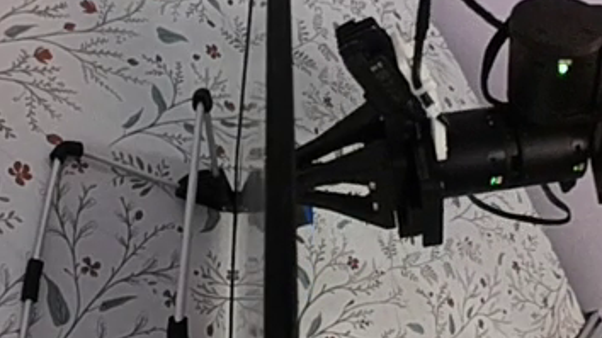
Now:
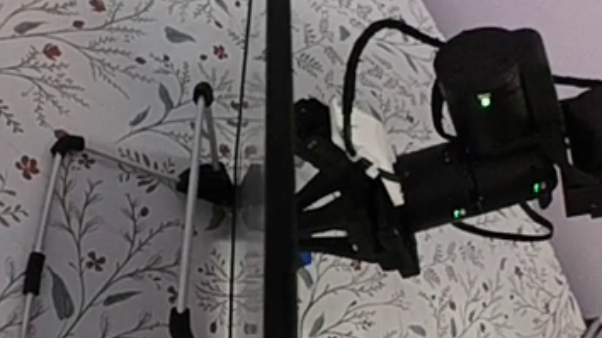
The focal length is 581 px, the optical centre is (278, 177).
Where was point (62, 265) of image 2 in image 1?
[56, 271]
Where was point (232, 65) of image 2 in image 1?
[225, 64]
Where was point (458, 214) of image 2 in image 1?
moved
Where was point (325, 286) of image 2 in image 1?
[322, 286]
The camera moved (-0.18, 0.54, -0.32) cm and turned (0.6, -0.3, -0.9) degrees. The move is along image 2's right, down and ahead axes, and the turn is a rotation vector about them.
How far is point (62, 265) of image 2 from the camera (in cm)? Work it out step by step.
In image 1: (56, 271)
Lens distortion: too large to triangulate
Estimated depth ≈ 35.4 cm
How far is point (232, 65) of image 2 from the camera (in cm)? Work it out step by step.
In image 1: (225, 64)
Lens distortion: small
Without the rotation = (225, 64) rotated by (-0.6, 0.3, 0.9) degrees = (230, 70)
Parallax in y = 70 - 65 = 5 px, too small to triangulate
Estimated depth ≈ 54.3 cm
